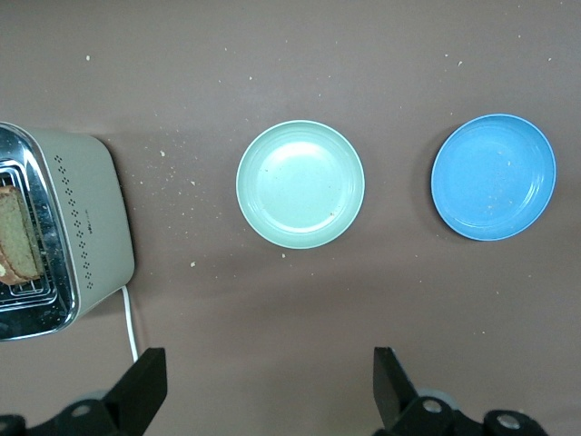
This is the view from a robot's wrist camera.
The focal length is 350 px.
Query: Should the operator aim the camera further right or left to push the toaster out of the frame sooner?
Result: Right.
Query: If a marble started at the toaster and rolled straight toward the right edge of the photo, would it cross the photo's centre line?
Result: Yes.
